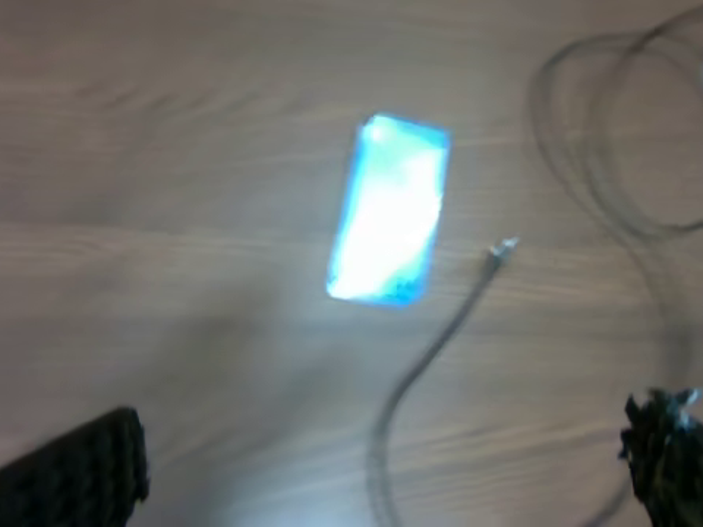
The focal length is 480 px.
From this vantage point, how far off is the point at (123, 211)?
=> 0.40 metres.
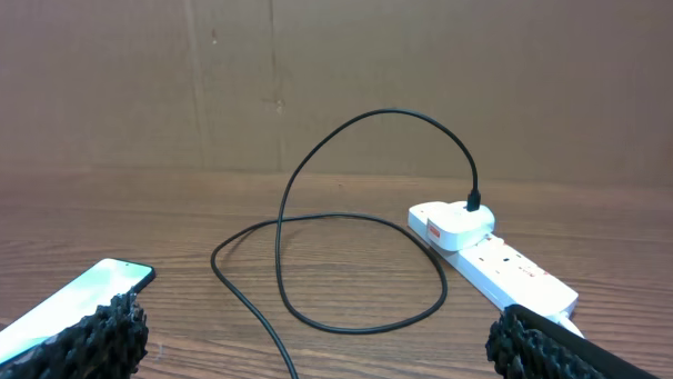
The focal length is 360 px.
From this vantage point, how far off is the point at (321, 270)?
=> 0.40 metres.
